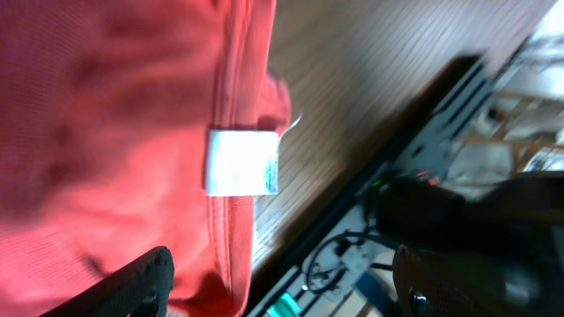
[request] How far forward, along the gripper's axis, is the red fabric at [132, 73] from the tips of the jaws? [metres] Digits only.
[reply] 0.097
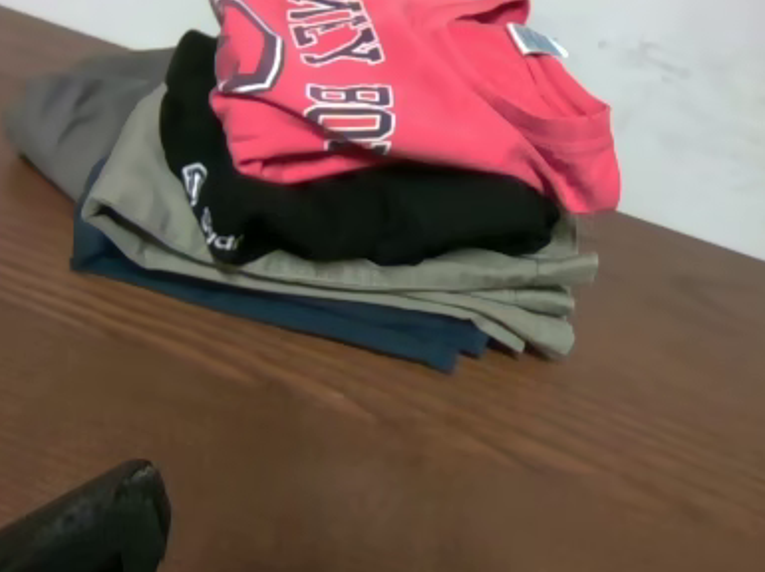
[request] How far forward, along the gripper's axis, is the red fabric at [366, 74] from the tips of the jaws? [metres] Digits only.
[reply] 0.282
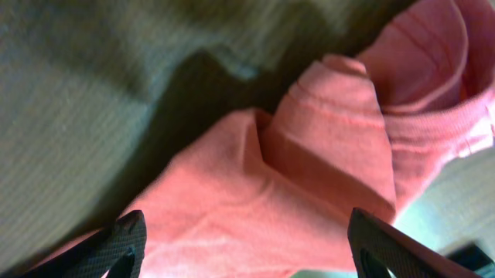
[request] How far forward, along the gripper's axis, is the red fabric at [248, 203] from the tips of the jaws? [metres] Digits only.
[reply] 0.011
